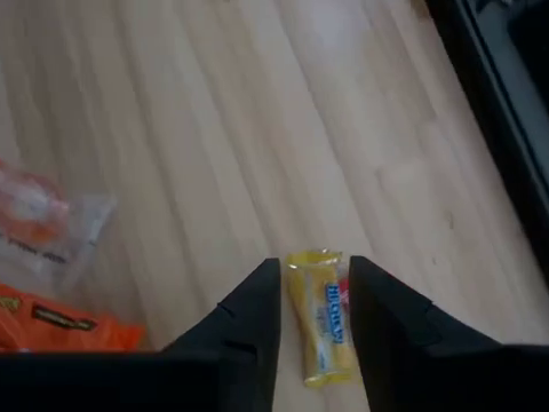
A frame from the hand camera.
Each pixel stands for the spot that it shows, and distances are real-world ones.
Going straight from point (526, 80) to point (536, 88) covers 11 millimeters.
Point (461, 103) sits 268 millimeters from the camera.
The distance from the camera to point (536, 88) is 273 millimeters.
The camera depth at point (153, 46) is 177 millimeters.
From the camera's viewpoint, the farther of point (399, 327) and point (257, 115) is point (257, 115).
